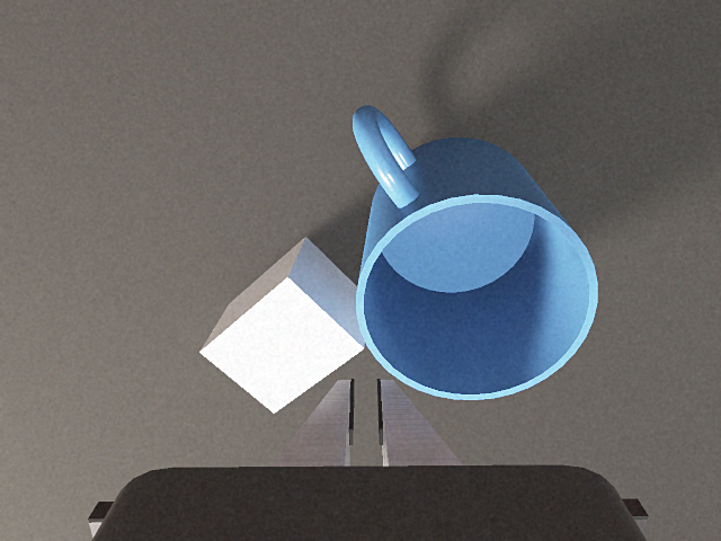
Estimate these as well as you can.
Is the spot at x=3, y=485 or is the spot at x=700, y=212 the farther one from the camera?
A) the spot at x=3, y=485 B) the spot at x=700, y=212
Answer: A) the spot at x=3, y=485
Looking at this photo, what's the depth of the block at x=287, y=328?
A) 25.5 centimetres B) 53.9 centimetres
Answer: A) 25.5 centimetres
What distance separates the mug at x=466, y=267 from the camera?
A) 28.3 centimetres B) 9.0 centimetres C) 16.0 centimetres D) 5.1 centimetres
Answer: A) 28.3 centimetres
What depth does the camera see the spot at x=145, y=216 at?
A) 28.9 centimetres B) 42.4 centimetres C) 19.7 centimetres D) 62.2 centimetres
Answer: A) 28.9 centimetres
